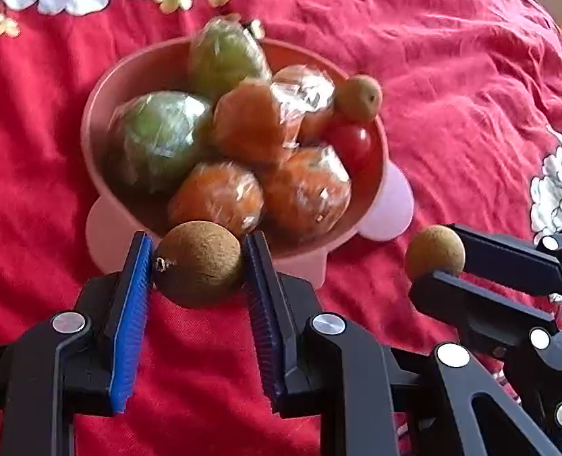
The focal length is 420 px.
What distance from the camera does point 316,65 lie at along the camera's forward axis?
0.231 m

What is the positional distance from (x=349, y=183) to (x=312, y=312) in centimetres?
10.9

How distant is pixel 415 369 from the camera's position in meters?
0.083

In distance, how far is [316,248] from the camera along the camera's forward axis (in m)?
0.184

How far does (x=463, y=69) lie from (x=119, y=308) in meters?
0.314

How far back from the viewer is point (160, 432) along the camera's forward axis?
0.474ft

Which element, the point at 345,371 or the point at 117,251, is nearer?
the point at 345,371

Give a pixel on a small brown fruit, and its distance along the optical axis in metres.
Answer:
(200,264), 0.109 metres

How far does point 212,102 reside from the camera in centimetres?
19.2

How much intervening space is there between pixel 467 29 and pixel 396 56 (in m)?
0.099

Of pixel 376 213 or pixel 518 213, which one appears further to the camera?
pixel 518 213

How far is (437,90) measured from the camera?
10.82 inches

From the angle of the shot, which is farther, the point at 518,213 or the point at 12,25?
the point at 518,213

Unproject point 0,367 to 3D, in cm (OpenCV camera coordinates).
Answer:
(-5.3, 3.1, 6.6)

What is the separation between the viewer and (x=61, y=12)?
0.192 m

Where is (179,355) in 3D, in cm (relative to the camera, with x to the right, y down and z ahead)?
(-3.8, 5.2, 15.8)

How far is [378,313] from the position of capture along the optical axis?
19.5 cm

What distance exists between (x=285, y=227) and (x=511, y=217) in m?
0.158
